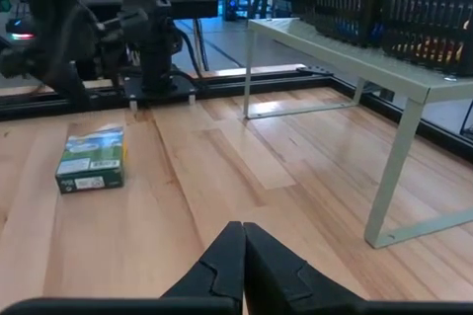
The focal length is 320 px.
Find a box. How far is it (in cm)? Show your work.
Position in the image: (91, 171)
Opposite edges: (59, 164), (125, 156)
Span in the image = sqrt((125 - 59)^2 + (164 - 156)^2) = 66 px
True span ≈ 7.5 cm
Depth = focal length * true span / span in the image = 320 * 7.5 / 66 = 36.4 cm
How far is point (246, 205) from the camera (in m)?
0.350
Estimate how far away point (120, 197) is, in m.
0.359
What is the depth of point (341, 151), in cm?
45.4
